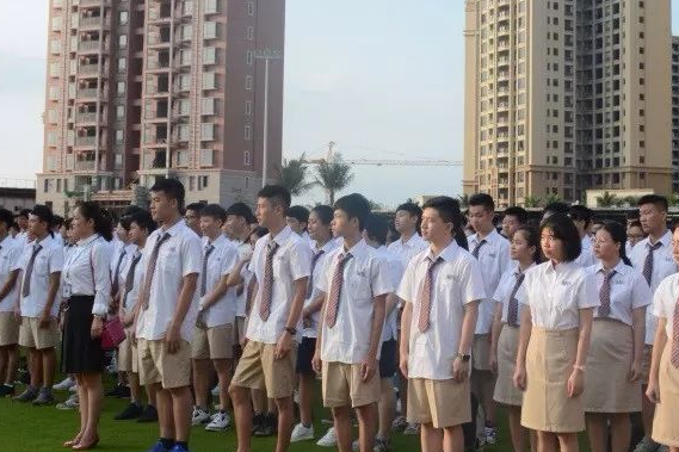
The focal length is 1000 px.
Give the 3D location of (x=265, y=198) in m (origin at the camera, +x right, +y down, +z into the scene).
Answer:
(-0.54, -0.21, 7.57)

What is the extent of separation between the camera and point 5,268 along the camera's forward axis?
38.0 feet

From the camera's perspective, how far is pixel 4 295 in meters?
11.1

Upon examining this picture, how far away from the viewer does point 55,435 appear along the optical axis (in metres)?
9.11

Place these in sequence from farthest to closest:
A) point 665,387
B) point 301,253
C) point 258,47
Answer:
1. point 258,47
2. point 301,253
3. point 665,387

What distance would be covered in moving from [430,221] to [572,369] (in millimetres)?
1287

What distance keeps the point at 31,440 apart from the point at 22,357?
5.77 metres

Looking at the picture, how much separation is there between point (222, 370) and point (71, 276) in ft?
5.32

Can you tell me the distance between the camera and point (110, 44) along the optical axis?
2944 inches

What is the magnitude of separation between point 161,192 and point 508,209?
3.76 m

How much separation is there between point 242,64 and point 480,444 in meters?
61.4

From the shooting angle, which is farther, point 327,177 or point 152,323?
point 327,177

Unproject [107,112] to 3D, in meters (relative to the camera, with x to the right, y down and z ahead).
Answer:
(-16.78, -8.37, 74.62)

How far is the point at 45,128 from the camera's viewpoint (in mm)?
77456

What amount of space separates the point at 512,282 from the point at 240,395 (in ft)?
7.73

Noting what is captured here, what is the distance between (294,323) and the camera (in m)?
6.99

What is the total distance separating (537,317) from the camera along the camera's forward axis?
20.5 feet

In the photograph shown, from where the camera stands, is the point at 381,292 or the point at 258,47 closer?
the point at 381,292

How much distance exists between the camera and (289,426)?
7260 mm

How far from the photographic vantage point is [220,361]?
29.8ft

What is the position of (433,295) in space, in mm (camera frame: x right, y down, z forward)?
(613, 442, 6450)

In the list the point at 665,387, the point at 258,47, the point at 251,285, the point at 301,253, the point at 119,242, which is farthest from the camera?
the point at 258,47

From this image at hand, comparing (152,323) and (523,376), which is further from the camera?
(152,323)
